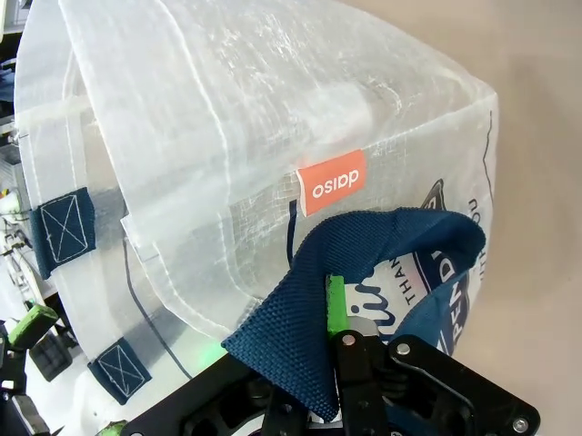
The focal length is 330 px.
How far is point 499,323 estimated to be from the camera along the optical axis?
1.092 feet

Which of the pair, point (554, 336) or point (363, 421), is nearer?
point (363, 421)

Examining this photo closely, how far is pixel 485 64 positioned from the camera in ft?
0.823

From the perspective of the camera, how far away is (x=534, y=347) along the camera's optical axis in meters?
0.317

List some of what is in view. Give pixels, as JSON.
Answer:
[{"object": "navy logo", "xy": [436, 272]}, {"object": "orange tag", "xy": [331, 189]}]

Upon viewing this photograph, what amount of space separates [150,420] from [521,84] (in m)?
0.358

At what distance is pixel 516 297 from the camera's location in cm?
31.3

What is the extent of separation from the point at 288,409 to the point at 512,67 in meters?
0.331

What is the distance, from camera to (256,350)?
8.5 cm

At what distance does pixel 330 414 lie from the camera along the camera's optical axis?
0.263 feet

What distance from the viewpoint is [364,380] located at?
0.270ft

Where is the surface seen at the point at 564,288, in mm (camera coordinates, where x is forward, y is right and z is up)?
(278, 310, -73)

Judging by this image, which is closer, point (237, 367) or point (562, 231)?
point (237, 367)

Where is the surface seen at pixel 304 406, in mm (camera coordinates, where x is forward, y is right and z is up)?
(81, 3, -50)

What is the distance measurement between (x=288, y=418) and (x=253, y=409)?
2.2cm

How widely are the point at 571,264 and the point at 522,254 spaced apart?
2.57 inches

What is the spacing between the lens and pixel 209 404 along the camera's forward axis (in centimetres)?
7.7
